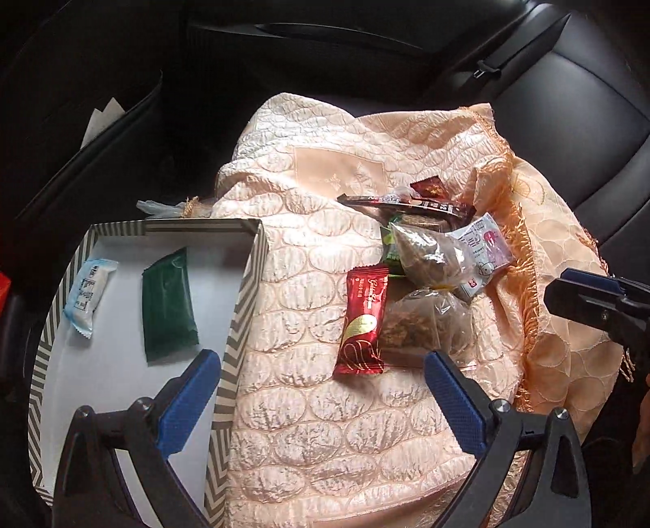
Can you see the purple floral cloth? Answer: No.
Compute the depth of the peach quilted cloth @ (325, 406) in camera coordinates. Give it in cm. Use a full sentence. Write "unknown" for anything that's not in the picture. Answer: The distance between the lens and the peach quilted cloth @ (325, 406) is 14.5 cm.
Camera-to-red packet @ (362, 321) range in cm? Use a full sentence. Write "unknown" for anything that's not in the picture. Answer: The distance between the lens and the red packet @ (362, 321) is 16.3 cm.
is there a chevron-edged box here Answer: Yes.
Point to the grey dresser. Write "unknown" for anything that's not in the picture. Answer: unknown
